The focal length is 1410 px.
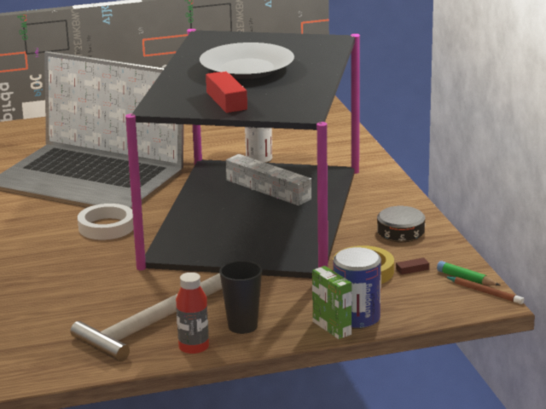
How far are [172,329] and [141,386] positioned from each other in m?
0.150

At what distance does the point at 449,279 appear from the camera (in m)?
2.340

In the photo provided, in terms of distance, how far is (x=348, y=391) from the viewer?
126.28 inches

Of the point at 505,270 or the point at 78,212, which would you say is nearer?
the point at 78,212

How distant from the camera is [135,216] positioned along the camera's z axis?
7.752 feet

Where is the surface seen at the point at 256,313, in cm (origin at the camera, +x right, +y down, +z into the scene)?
(-2.6, 17.0, 219.8)

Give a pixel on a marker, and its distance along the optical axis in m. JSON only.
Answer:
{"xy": [465, 273], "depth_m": 2.337}

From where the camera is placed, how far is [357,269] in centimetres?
216.0

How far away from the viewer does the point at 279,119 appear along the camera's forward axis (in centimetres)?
226.2

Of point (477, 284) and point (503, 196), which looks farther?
point (503, 196)

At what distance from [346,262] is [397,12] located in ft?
12.271

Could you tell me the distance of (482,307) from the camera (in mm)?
2263

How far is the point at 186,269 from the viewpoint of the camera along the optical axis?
2.398 meters

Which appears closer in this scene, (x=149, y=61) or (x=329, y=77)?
(x=329, y=77)

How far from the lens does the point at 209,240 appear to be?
8.124 ft

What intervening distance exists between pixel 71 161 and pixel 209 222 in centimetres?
41.0

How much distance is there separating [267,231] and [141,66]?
469mm

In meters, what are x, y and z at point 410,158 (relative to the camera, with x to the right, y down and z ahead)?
(0.431, -0.143, 4.409)
